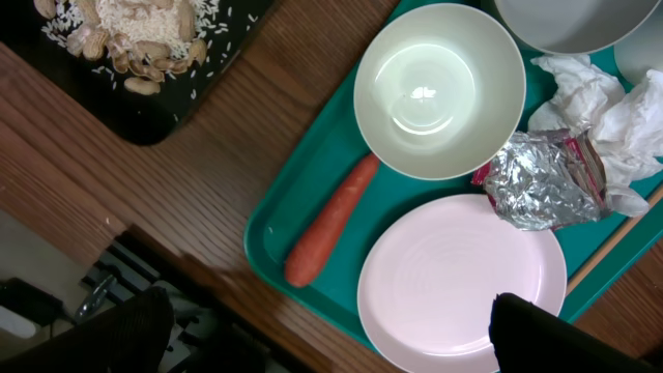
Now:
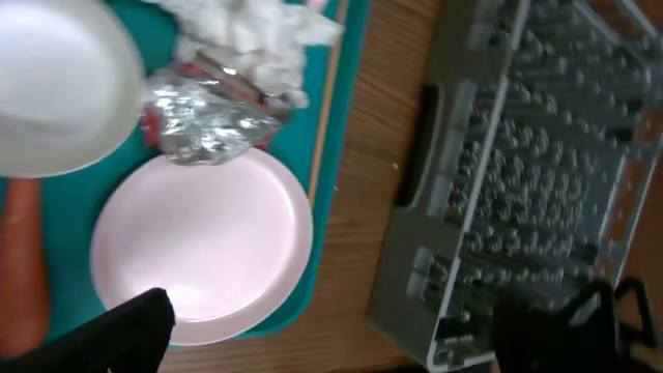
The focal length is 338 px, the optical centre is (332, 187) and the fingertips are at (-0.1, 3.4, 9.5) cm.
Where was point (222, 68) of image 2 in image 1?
[593, 152]
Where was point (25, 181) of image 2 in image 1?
[375, 162]
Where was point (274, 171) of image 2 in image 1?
[545, 254]
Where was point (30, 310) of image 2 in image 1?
[319, 258]
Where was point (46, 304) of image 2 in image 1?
[326, 259]
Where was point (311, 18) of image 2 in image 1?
out of view
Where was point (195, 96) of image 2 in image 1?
[528, 157]
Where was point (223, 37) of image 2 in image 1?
[585, 120]
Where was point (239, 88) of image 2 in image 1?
[594, 175]
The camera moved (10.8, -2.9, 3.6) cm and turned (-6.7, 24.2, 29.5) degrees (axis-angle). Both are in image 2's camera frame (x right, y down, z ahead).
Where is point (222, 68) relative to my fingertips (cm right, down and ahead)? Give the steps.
Match in image 1: (593, 152)
Lens distortion: small
Without the rotation = (593, 152) rotated by (6.7, -24.2, -29.5) degrees = (373, 48)
Parallax in x = 373 - 222 = 151 px
Pixels from centre = 373 - 332 = 41 px
Depth = (focal length × move right - pixels from centre × move ahead) / parallax = (338 × 10.8 - 41 × 3.6) / 151 = (3650.4 - 147.6) / 151 = 3502.8 / 151 = 23.2 cm
Right of the camera = (x - centre x) × depth / focal length = (222 - 332) × 23.2 / 338 = -7.6 cm
Down from the camera = (y - centre y) × depth / focal length = (68 - 187) × 23.2 / 338 = -8.2 cm
From the fingertips = (right, down, depth) - fingertips = (-7.6, -8.2, 23.2) - (-0.1, 3.4, 9.5) = (-7.5, -11.6, 13.7) cm
Between the fingers? no
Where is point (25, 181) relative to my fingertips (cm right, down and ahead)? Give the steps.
Match in image 1: (375, 162)
Lens distortion: small
Without the rotation = (375, 162) rotated by (6.7, -24.2, -29.5) degrees = (205, 140)
Parallax in x = 205 - 25 = 180 px
Pixels from centre = 205 - 332 = -127 px
Depth = (focal length × move right - pixels from centre × move ahead) / parallax = (338 × 10.8 - (-127) × 3.6) / 180 = (3650.4 - (-457.2)) / 180 = 4107.6 / 180 = 22.8 cm
Right of the camera ≈ -21.0 cm
Down from the camera ≈ -0.4 cm
From the fingertips = (right, down, depth) - fingertips = (-21.0, -0.4, 22.8) - (-0.1, 3.4, 9.5) = (-20.9, -3.8, 13.3) cm
Between the fingers? no
